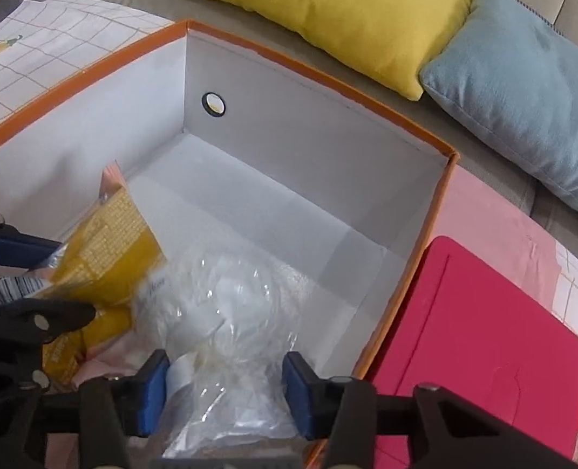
how much deeper in the frame is point 346,227 than point 202,285
No need to be exact.
Approximately 20 cm.

Checking: how far is point 7,159 from point 98,217? No need to be exact.
Approximately 8 cm.

What is the distance between the camera and point 7,159? No need to be exact.
Approximately 19 cm.

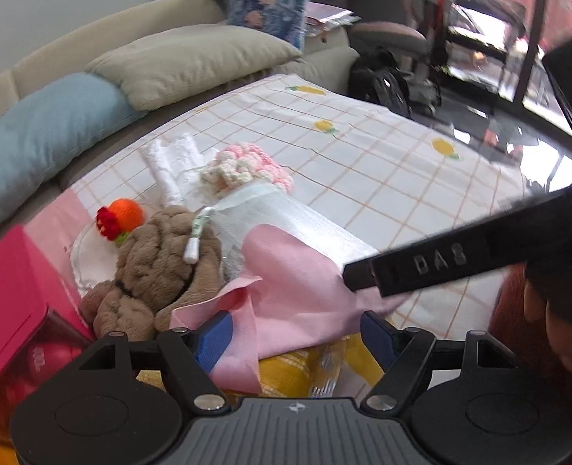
how much deeper in the frame is point 60,284 than point 82,417
No need to be exact.
Approximately 13 cm.

Checking: how far is point 74,373 from point 513,189? No need to be exact.
Approximately 50 cm.

What is the distance between the camera and point 74,373? No need to be exact.
Approximately 6 cm.

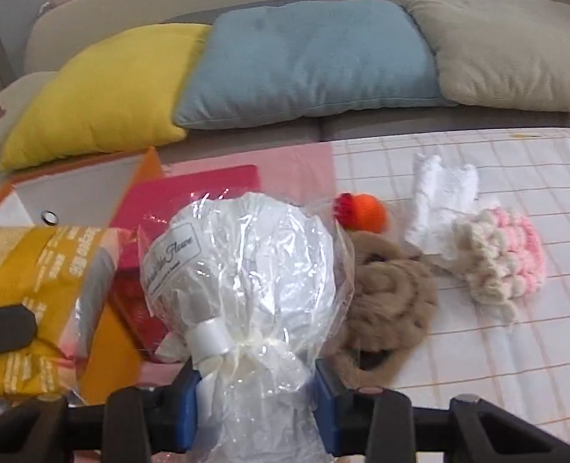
how much deeper in the frame is point 1,108 than point 18,194
No need to be exact.
Approximately 51 cm.

Checking: how far is point 256,275 from point 18,194? No need to be exact.
Approximately 51 cm.

What is the distance between the camera and point 256,275? No need to be exact.
Approximately 13 cm.

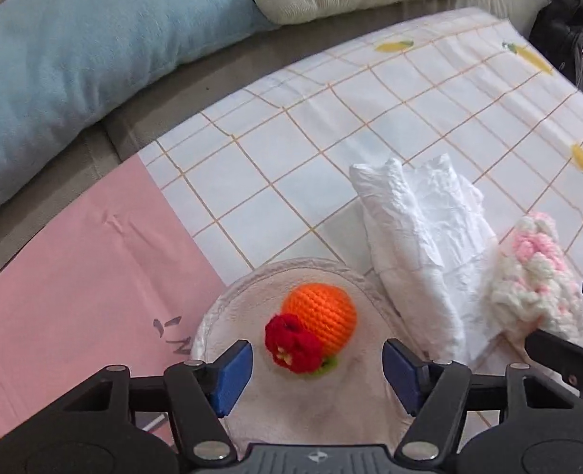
how much deeper in the frame is point 40,286 than point 568,464
No need to be exact.
Approximately 20 cm.

Checking: how far is point 377,115 from point 88,240? No need to be exact.
Approximately 26 cm.

What is the distance between the camera and point 457,227? No need to be exact.
Approximately 18 cm.

